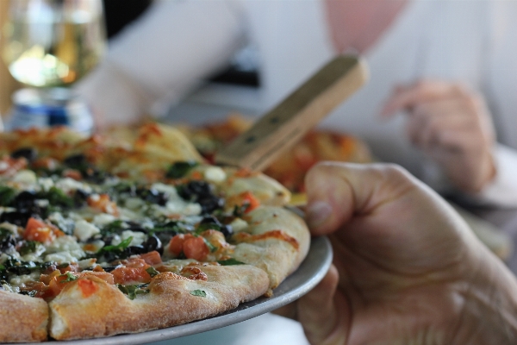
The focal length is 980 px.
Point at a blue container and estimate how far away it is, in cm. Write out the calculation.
Position in the image: (49, 110)
Edges: (12, 107), (90, 113)
Span in the image = √((90 − 12)² + (113 − 107)²) = 78 px
True span ≈ 7.0 cm
Distance = focal length × true span ÷ span in the image = 980 × 7.0 ÷ 78 = 87.9 cm
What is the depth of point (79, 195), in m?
0.620
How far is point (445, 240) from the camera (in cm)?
64.5
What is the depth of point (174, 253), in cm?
55.7
